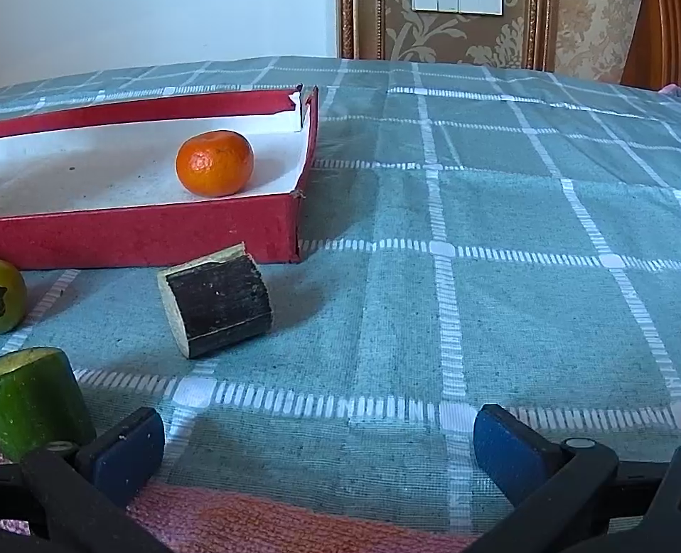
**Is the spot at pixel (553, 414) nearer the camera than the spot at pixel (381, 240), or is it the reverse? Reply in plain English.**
The spot at pixel (553, 414), by the look of it.

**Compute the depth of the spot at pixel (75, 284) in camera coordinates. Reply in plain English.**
About 227 mm from the camera.

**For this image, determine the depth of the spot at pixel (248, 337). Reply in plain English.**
Maybe 196 mm.

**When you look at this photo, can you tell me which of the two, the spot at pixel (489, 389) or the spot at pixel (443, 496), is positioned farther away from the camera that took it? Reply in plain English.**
The spot at pixel (489, 389).

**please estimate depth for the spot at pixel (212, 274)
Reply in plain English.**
I'd say 179 mm.

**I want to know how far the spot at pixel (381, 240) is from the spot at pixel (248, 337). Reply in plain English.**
Straight line: 91 mm.

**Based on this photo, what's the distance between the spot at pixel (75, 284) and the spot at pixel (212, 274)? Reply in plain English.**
Roughly 93 mm in a straight line.

